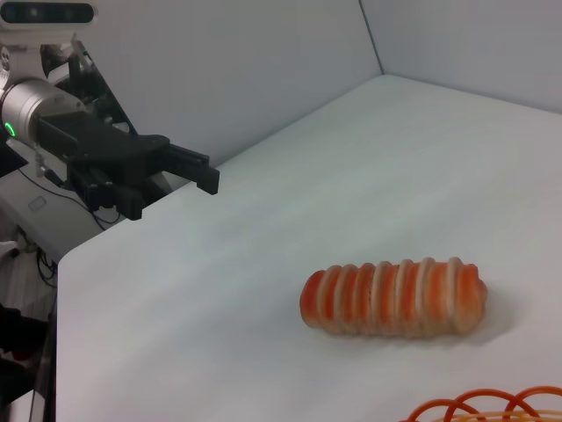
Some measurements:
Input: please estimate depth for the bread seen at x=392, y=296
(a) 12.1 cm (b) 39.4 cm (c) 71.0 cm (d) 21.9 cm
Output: b
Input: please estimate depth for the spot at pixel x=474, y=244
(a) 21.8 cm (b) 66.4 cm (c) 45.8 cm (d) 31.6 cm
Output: c
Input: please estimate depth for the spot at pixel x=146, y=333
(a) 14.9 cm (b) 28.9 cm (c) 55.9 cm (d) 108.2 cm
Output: c
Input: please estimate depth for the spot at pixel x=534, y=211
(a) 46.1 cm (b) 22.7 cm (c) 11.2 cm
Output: a
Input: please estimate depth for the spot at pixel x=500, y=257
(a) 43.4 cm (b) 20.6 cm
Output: a
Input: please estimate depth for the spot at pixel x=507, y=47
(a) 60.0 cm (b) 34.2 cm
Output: a
